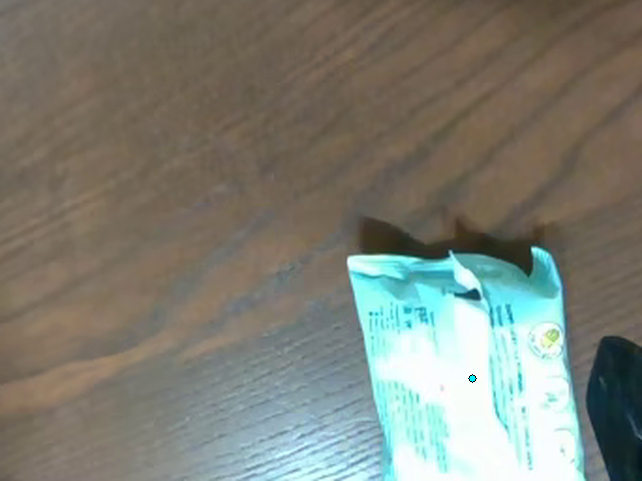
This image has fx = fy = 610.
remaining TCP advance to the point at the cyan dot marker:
9.7 centimetres
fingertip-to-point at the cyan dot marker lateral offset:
right 7.3 centimetres
